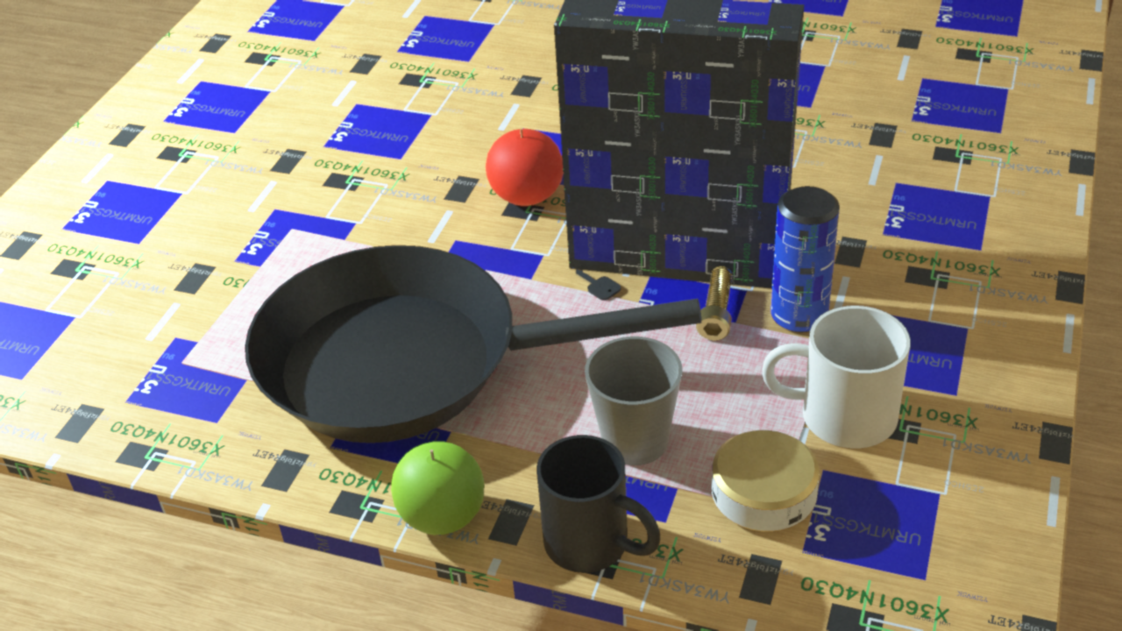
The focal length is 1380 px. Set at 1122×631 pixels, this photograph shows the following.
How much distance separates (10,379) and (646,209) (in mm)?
611

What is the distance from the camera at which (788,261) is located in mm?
1213

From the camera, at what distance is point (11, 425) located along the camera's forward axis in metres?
1.23

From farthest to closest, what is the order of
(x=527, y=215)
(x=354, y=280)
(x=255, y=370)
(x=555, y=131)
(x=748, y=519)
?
(x=555, y=131)
(x=527, y=215)
(x=354, y=280)
(x=255, y=370)
(x=748, y=519)

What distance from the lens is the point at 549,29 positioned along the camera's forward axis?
5.557 feet

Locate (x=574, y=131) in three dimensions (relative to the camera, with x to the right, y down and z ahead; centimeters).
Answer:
(1.2, -16.6, 123.9)

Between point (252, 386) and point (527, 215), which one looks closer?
point (252, 386)

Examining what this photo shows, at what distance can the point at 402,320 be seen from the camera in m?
1.30

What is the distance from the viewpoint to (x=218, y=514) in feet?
3.78

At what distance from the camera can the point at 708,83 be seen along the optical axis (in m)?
1.18

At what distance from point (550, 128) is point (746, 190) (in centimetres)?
35.5

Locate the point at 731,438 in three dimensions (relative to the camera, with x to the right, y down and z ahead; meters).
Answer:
(0.140, 0.101, 1.126)

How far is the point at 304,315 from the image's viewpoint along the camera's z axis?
1.30 meters

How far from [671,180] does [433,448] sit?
1.129 ft

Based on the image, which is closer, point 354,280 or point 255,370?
point 255,370

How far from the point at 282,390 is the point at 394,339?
0.12 meters

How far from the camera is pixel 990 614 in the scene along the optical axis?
3.373ft
